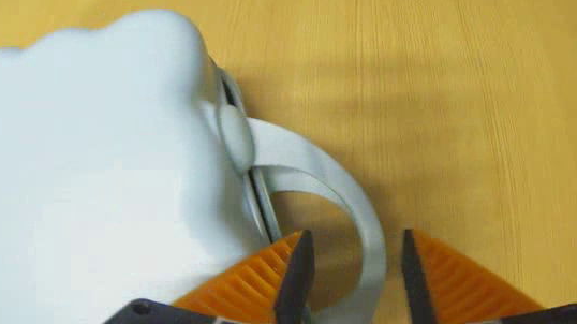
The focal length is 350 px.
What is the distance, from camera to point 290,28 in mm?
295

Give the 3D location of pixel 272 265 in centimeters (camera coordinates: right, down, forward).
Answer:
(-0.7, 4.2, 11.7)

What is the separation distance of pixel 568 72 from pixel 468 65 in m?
0.152

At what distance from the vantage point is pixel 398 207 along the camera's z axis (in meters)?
0.257

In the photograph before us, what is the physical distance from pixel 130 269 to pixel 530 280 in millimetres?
306

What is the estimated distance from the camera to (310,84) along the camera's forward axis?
281 mm

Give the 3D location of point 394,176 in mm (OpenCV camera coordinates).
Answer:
(82, 15, 263)

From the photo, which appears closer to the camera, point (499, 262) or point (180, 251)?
point (180, 251)

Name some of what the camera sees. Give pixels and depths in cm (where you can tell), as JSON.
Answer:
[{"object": "wooden table", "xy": [449, 72], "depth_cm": 28.7}, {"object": "pale blue suitcase", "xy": [88, 168]}]

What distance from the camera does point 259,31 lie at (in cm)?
29.4

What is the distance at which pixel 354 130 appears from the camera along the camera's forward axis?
0.272m

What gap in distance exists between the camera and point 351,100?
0.912 ft

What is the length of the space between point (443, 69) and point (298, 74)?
138mm

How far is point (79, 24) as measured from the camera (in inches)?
11.68

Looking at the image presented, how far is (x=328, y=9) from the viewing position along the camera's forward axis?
0.301m

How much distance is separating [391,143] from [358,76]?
0.073 m

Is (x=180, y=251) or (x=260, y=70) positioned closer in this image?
(x=180, y=251)
